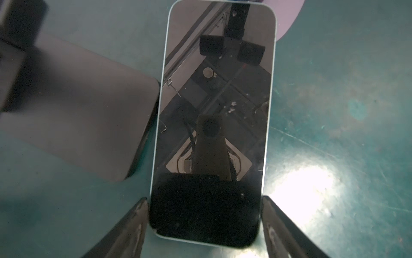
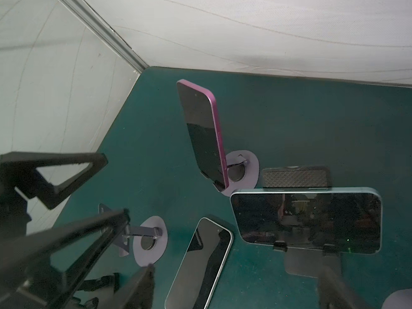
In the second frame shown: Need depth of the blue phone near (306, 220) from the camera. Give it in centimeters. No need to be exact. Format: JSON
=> {"estimate_cm": 20}
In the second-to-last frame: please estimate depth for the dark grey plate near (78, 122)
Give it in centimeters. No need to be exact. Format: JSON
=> {"estimate_cm": 10}
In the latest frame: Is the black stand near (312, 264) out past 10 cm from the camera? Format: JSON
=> {"estimate": true}
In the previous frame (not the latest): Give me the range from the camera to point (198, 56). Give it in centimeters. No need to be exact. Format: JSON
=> {"estimate_cm": 9}
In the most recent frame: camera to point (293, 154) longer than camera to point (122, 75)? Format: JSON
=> {"estimate": false}
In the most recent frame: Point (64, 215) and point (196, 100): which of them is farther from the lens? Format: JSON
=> {"estimate": "point (64, 215)"}
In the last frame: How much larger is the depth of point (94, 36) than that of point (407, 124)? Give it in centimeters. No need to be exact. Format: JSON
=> {"estimate_cm": 38}
